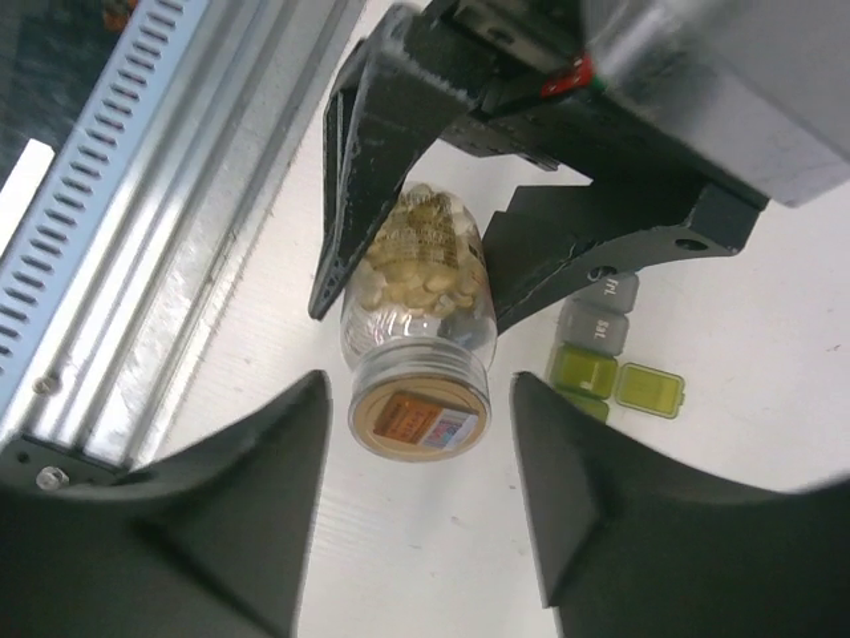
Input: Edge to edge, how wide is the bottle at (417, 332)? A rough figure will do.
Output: 5 cm.
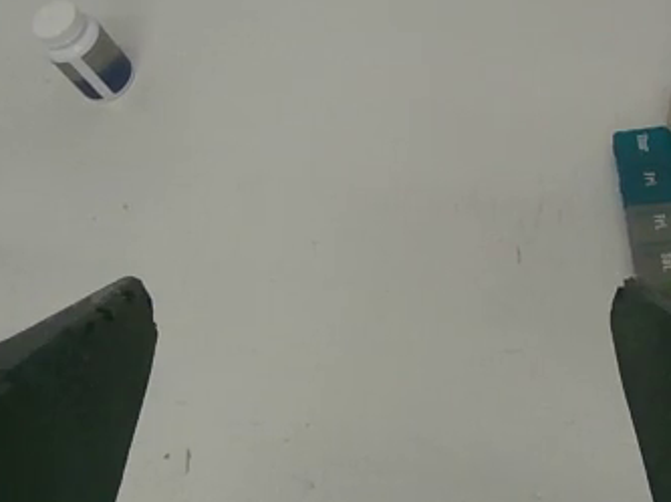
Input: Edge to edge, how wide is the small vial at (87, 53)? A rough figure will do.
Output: 5 cm.
